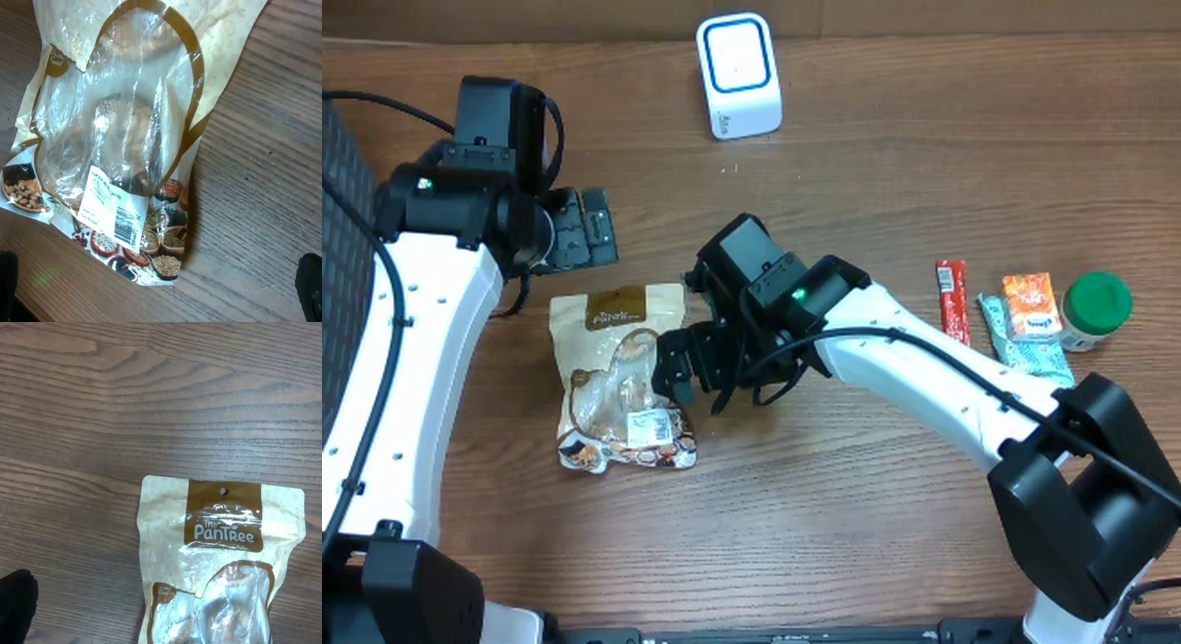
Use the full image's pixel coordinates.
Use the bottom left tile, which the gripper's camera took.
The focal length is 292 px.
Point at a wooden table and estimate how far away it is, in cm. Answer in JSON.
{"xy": [166, 402], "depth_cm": 27.2}
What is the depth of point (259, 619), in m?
0.269
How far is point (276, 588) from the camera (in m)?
0.279
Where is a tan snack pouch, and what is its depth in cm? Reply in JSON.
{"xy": [222, 564], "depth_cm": 25.5}
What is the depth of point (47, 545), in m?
0.278
